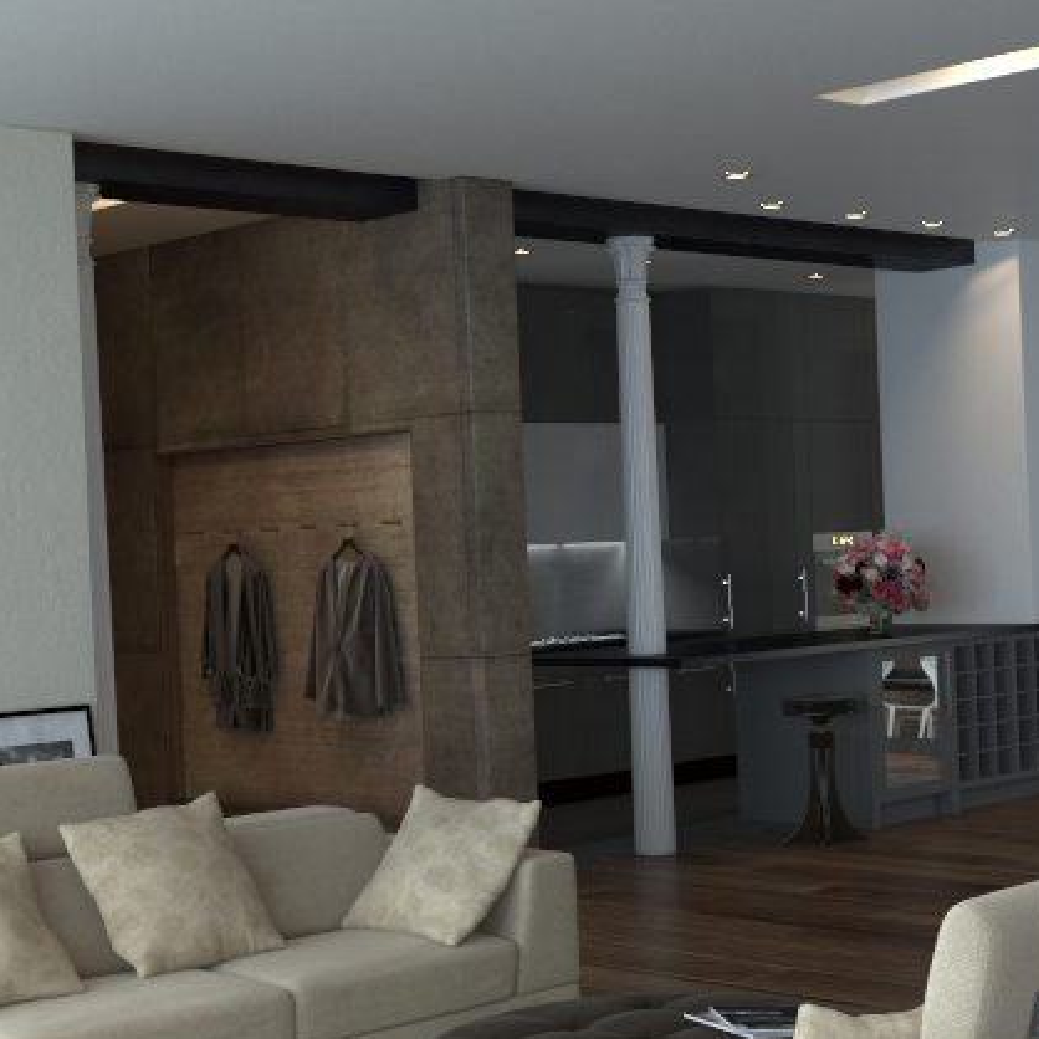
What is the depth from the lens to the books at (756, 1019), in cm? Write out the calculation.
Opposite edges: (703, 1018), (798, 1014)
Actual span across the line of sight ≈ 21.7 cm
Span in pixels = √((798 - 703)² + (1018 - 1014)²) = 95 px
Focal length ≈ 2200 px
Distance from the camera = focal length × actual span / span in pixels = 2200 × 21.7 / 95 = 502.5 cm
